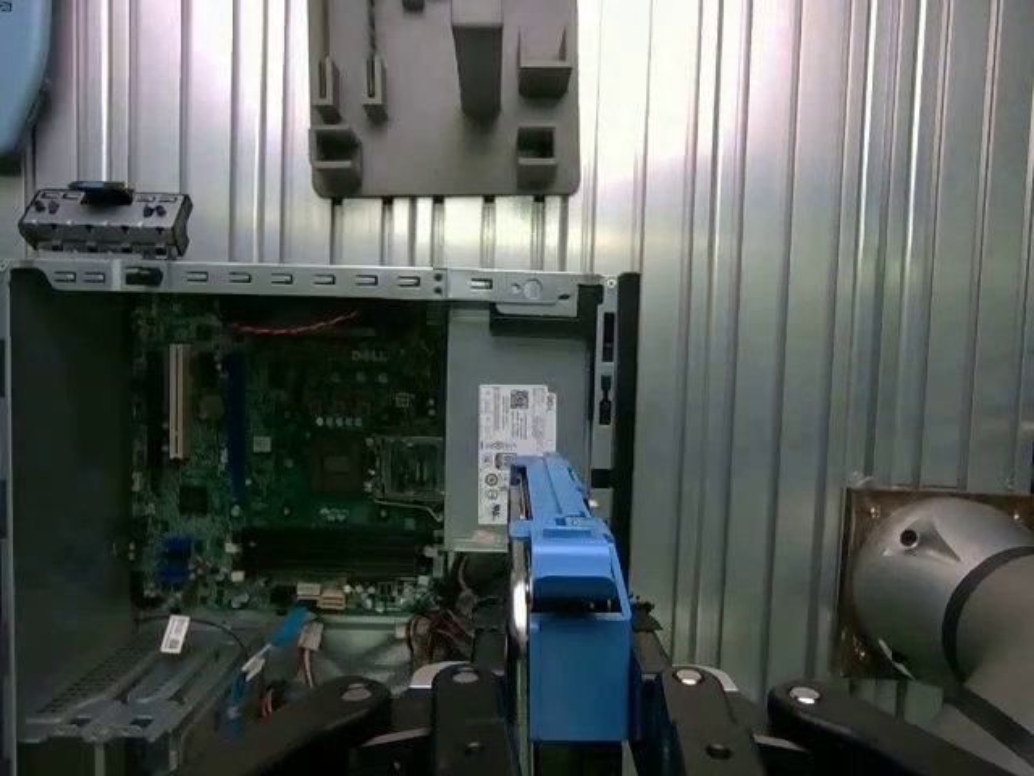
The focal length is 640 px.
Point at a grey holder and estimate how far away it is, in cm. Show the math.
Location: (443, 97)
Edges: (311, 99), (577, 99)
Size in the image = 577 - 311 = 266 px
Physical size: about 20.1 cm
Depth = focal length * physical size / size in the image = 640 * 20.1 / 266 = 48.4 cm
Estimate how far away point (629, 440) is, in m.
0.341
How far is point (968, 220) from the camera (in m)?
0.512
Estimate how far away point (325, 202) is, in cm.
49.7
